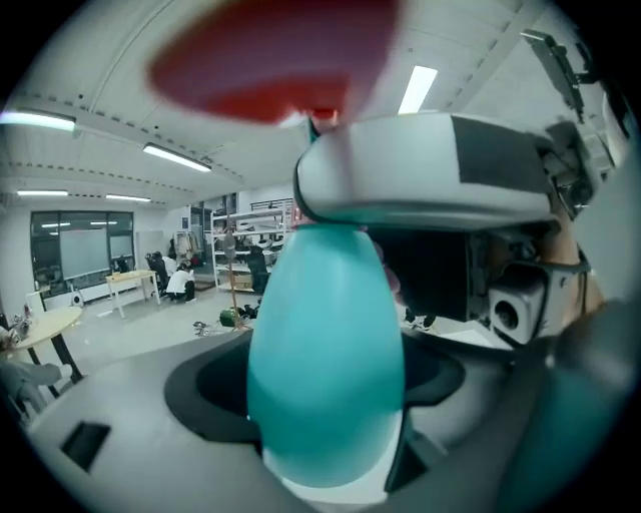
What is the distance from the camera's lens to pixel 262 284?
257.4 cm
